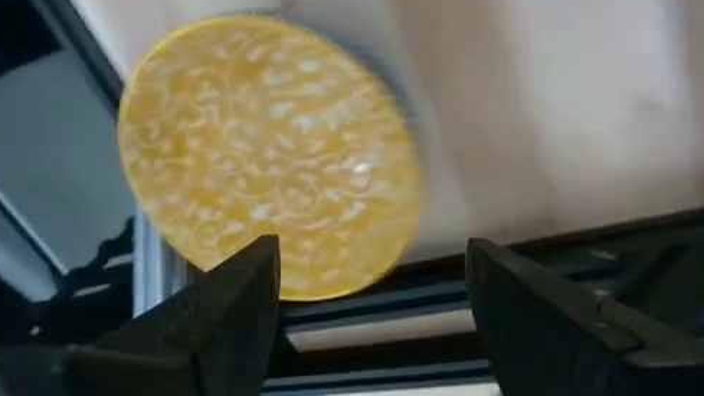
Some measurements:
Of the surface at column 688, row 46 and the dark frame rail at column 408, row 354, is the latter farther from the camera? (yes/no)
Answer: yes
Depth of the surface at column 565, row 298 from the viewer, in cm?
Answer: The surface at column 565, row 298 sits about 7.4 cm away.
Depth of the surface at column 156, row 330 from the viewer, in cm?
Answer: Looks like 6.4 cm.
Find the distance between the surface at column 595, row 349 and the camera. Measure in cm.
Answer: I'd say 6.3 cm.
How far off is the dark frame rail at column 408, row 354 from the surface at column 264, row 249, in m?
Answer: It's about 0.154 m.
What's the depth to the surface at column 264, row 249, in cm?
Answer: Its depth is about 9.7 cm.
